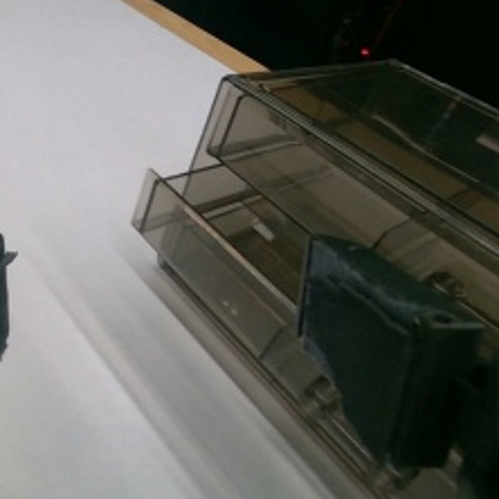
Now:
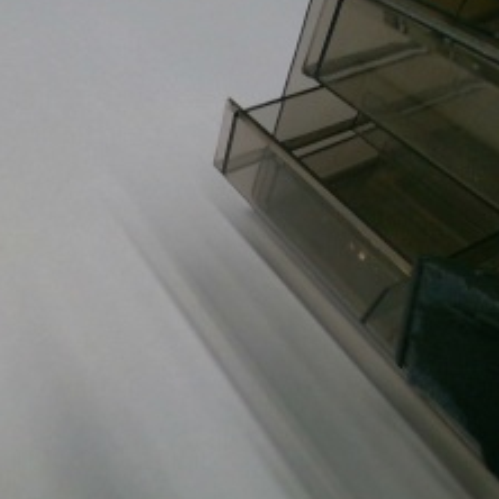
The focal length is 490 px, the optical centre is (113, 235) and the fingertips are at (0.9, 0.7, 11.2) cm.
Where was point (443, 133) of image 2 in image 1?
[311, 206]
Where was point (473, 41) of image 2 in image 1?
[328, 139]
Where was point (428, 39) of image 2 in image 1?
[299, 134]
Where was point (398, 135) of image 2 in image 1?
[279, 205]
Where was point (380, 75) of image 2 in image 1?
[264, 158]
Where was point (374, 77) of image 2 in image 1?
[259, 160]
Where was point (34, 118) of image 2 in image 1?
out of view
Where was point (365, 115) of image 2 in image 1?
[254, 188]
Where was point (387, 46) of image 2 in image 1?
[270, 137]
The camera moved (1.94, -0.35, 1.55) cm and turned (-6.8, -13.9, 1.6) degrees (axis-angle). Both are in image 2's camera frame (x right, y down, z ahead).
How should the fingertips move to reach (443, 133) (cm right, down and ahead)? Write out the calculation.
In image 1: (311, 206)
Lens distortion: small, but the shift is too small to rely on once the turn is undone
Depth by eye ≈ 13.5 cm
Right of the camera = (x - centre x) · depth / focal length = (443 - 113) · 13.5 / 490 = 9.1 cm
Down from the camera = (y - centre y) · depth / focal length = (133 - 235) · 13.5 / 490 = -2.8 cm
Offset = (right, down, depth) - fingertips = (9.1, -2.8, 13.5) - (0.9, 0.7, 11.2) = (8.2, -3.5, 2.3) cm
Between the fingers? no
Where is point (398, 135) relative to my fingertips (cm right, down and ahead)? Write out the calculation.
In image 1: (279, 205)
Lens distortion: small
Corrected for the turn = (279, 205) rotated by (6.8, 13.9, -1.6) degrees = (429, 131)
Parallax in x = 429 - 398 = 31 px
Pixels from centre = 429 - 113 = 316 px
Depth = (focal length · move right - pixels from centre · move ahead) / parallax = (490 · 1.94 - 316 · 1.55) / 31 = (950.6 - 489.8) / 31 = 460.8 / 31 = 14.9 cm
Right of the camera = (x - centre x) · depth / focal length = (398 - 113) · 14.9 / 490 = 8.7 cm
Down from the camera = (y - centre y) · depth / focal length = (135 - 235) · 14.9 / 490 = -3.0 cm
Offset = (right, down, depth) - fingertips = (8.7, -3.0, 14.9) - (0.9, 0.7, 11.2) = (7.8, -3.7, 3.7) cm
Between the fingers? no
